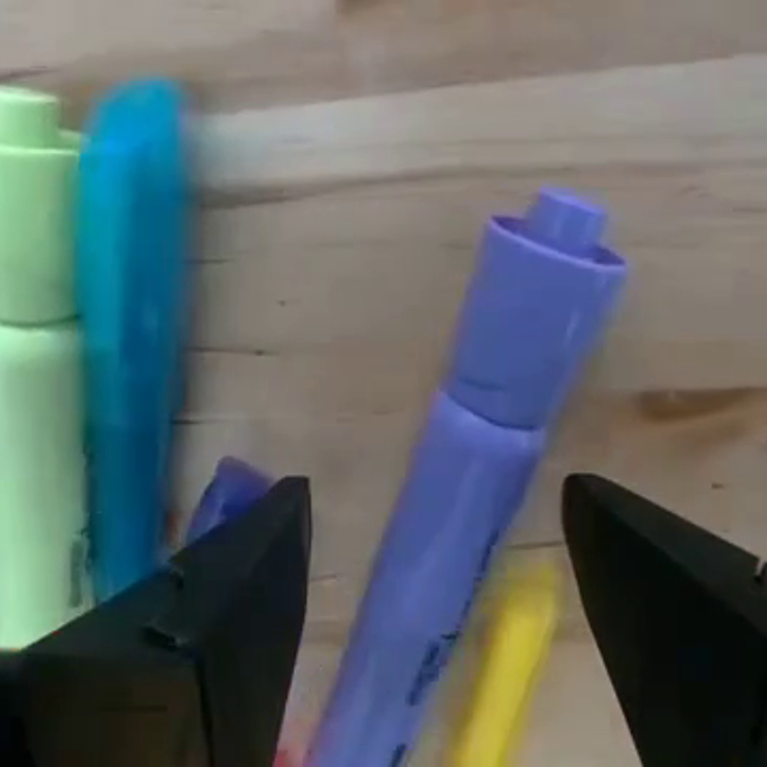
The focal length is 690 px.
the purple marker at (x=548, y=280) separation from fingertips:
4.1 cm
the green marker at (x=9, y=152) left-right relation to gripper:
Left
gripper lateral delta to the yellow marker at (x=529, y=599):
Right: 1.5 cm
